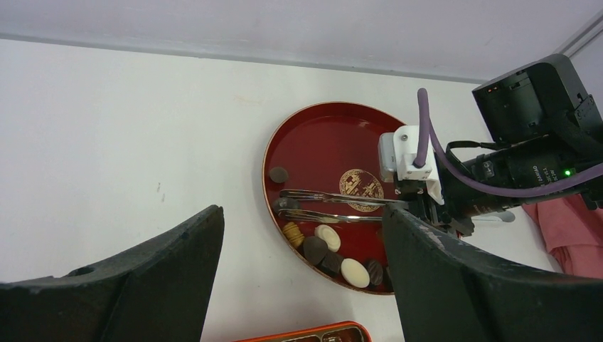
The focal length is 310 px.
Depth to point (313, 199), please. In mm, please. It's about 416 millimeters away.
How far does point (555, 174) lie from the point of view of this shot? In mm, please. About 247 millimeters.
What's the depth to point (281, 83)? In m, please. About 0.528 meters from the camera.
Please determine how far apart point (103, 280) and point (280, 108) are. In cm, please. Close to 45.1 centimeters.
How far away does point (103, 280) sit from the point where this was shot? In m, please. 0.063 meters, roughly.
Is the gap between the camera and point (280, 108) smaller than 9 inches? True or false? false
